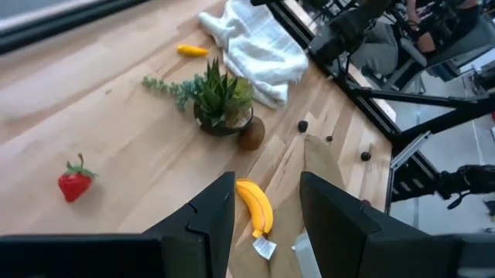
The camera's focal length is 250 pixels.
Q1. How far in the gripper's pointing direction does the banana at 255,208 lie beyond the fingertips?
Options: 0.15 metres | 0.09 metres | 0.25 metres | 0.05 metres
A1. 0.25 metres

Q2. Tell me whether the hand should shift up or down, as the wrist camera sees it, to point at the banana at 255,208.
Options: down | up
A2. down

